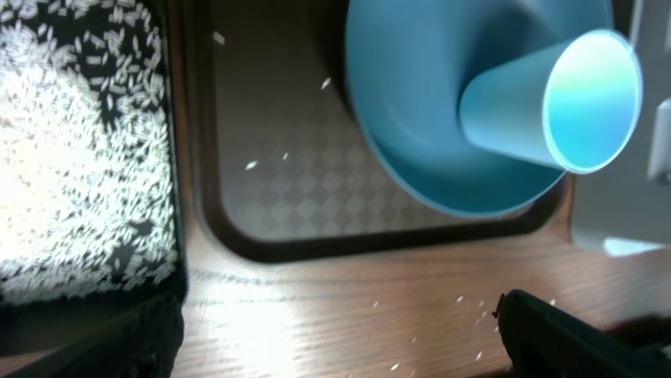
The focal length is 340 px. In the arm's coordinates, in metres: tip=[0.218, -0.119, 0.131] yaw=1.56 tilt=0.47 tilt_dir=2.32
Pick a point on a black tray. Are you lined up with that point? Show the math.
Black tray: pixel (316, 205)
Where the gripper would land: (264, 212)
Offset right in the image ≈ 0.035 m
Offset up in the image ≈ 0.003 m
Image right, in the arm's axes = (cos(yaw), sin(yaw)) = (cos(1.56), sin(1.56)) = (0.011, 1.000)
Image up, in the arm's axes = (-sin(yaw), cos(yaw)) = (-1.000, 0.011)
Move = offset right × image right + offset up × image up = 0.035 × (0.011, 1.000) + 0.003 × (-1.000, 0.011) = (-0.003, 0.035) m
Goal = tip + move = (0.218, -0.119) + (-0.003, 0.035) = (0.215, -0.084) m
Distance to move = √((-0.003)² + 0.035²) = 0.035 m
Lined up (within 0.02 m)? 0.035 ≥ 0.02, so no
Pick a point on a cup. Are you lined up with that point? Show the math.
Cup: pixel (520, 96)
Where the gripper would land: (264, 212)
Offset right in the image ≈ 0.134 m
Offset up in the image ≈ 0.074 m
Image right, in the arm's axes = (cos(yaw), sin(yaw)) = (cos(1.56), sin(1.56)) = (0.011, 1.000)
Image up, in the arm's axes = (-sin(yaw), cos(yaw)) = (-1.000, 0.011)
Move = offset right × image right + offset up × image up = 0.134 × (0.011, 1.000) + 0.074 × (-1.000, 0.011) = (-0.073, 0.135) m
Goal = tip + move = (0.218, -0.119) + (-0.073, 0.135) = (0.145, 0.016) m
Distance to move = √((-0.073)² + 0.135²) = 0.153 m
Lined up (within 0.02 m)? 0.153 ≥ 0.02, so no
